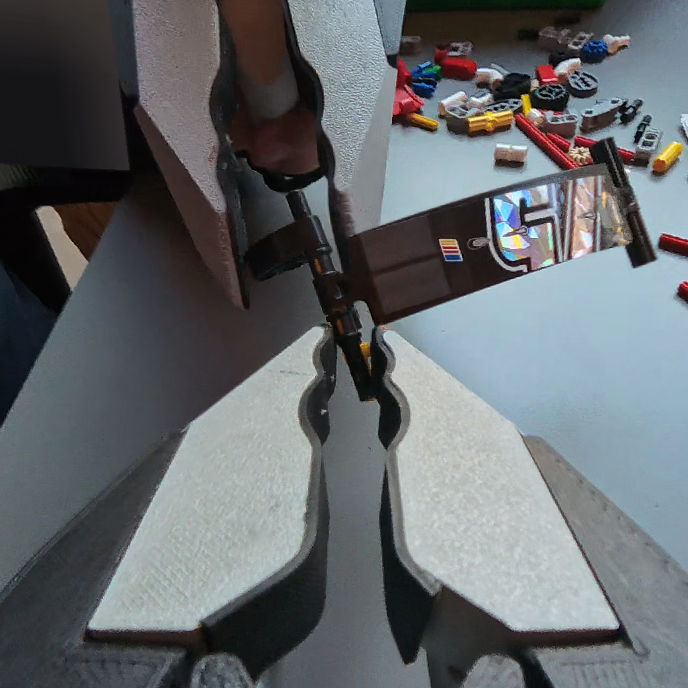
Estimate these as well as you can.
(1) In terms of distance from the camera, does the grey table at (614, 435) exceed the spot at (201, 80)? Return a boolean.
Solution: True
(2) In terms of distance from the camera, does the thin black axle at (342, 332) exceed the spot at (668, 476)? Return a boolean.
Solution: False
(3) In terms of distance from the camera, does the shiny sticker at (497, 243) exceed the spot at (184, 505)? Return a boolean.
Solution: True
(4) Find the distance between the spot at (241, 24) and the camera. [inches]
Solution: The depth is 7.4in.
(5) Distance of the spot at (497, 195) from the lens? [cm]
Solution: 14.1cm.
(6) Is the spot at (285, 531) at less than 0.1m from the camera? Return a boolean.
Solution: True
